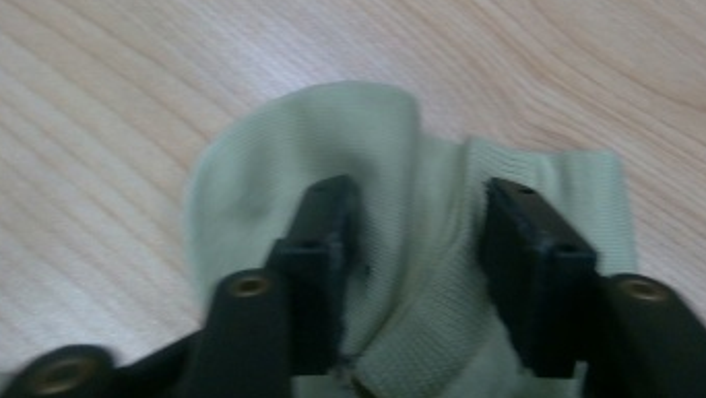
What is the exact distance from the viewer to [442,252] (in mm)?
96

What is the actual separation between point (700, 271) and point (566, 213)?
0.051 m

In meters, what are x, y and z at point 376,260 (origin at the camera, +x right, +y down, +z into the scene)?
(0.005, 0.013, 0.095)

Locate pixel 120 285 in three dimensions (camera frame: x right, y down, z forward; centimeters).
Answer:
(-5.4, 2.0, 10.7)

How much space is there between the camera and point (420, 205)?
0.100m

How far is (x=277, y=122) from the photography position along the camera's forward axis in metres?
0.103

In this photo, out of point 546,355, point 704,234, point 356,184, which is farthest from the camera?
point 704,234

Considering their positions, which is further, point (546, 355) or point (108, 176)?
point (108, 176)

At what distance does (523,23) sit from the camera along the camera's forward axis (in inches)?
5.32

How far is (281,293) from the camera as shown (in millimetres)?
66

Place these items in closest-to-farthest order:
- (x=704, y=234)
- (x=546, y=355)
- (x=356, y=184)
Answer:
(x=546, y=355) → (x=356, y=184) → (x=704, y=234)

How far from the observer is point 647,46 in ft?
0.446

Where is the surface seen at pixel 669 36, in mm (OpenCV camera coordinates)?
(102, -52, 138)

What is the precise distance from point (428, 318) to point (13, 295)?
9.4 centimetres

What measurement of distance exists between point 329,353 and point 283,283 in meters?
0.013

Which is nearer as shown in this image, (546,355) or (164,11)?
(546,355)

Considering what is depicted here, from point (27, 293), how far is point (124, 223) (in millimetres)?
25

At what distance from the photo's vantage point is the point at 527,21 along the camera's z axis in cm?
13.6

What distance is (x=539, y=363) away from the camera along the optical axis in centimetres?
7.2

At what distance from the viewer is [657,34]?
13.8 cm

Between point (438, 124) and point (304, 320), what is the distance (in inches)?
2.86

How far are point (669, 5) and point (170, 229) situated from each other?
0.550ft
